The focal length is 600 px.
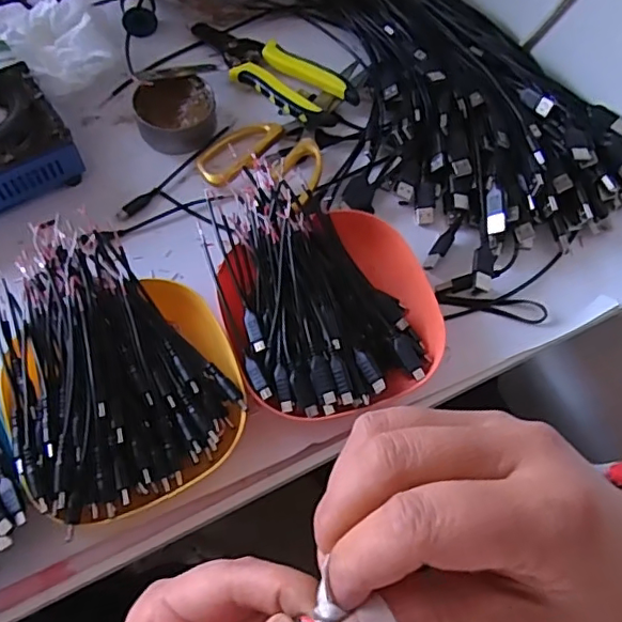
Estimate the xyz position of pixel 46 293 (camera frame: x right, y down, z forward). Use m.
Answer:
(-0.164, -0.011, 0.370)

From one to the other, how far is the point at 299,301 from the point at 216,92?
0.230 metres

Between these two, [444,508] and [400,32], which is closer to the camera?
[444,508]

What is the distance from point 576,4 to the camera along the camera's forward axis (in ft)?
1.478

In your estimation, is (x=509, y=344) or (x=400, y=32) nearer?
(x=509, y=344)

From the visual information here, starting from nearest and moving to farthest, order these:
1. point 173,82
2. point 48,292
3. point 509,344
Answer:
1. point 48,292
2. point 509,344
3. point 173,82

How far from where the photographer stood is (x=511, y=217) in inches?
17.02

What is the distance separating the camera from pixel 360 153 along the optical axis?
47.6 centimetres

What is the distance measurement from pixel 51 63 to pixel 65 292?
229 mm

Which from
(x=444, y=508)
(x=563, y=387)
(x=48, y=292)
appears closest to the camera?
(x=444, y=508)

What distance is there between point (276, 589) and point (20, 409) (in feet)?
0.747

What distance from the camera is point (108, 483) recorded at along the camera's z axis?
13.02 inches

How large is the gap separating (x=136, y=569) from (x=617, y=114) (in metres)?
0.746

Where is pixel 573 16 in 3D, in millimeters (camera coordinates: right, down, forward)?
(201, -225, 456)

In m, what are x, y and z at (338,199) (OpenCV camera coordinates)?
(0.021, -0.086, 0.457)

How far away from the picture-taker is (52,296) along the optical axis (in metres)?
0.366

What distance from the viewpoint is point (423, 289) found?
0.400 m

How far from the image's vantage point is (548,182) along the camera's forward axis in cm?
44.4

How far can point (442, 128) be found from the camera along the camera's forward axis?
18.18 inches

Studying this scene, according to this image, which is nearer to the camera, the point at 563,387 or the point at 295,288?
the point at 295,288

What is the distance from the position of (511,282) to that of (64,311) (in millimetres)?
309

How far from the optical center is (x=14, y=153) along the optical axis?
0.419m

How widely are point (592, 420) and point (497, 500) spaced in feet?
1.814
